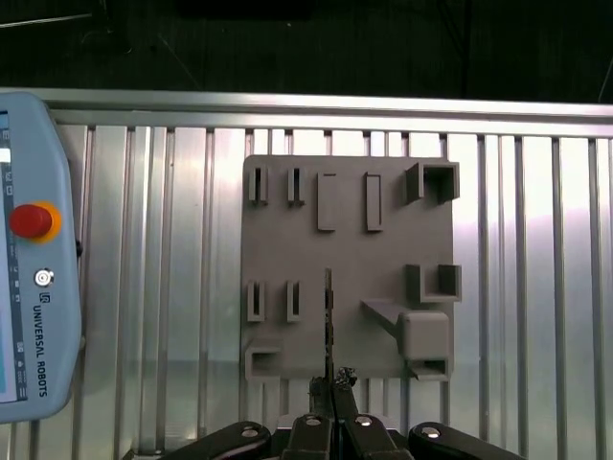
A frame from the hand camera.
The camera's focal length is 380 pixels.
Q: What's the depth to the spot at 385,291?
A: Maybe 370 mm.
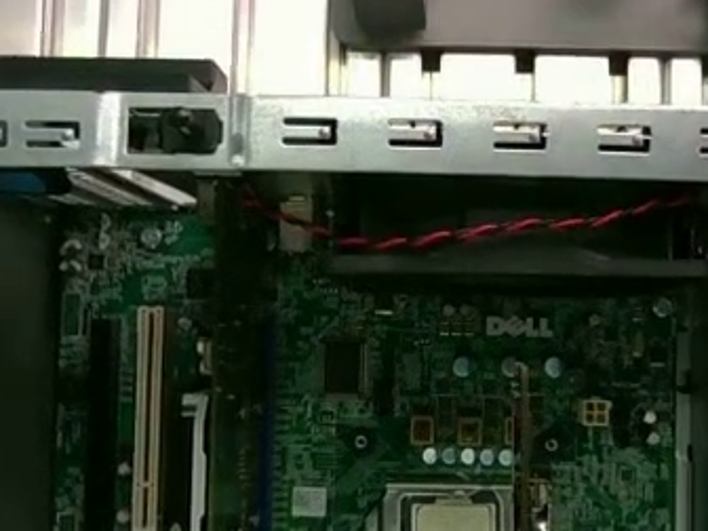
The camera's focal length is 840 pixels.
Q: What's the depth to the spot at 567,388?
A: Maybe 321 mm.
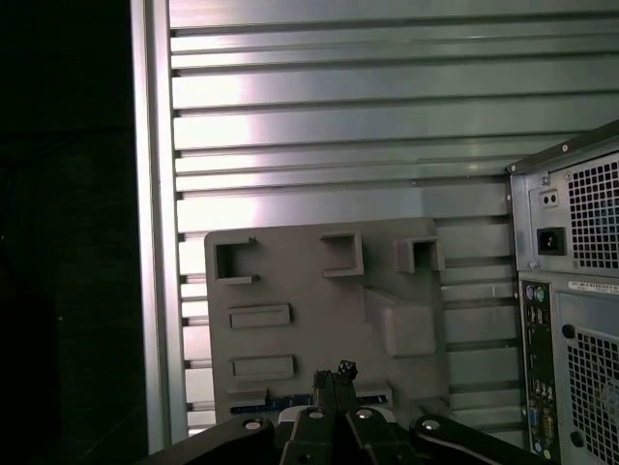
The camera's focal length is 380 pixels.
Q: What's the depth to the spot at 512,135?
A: Maybe 373 mm.
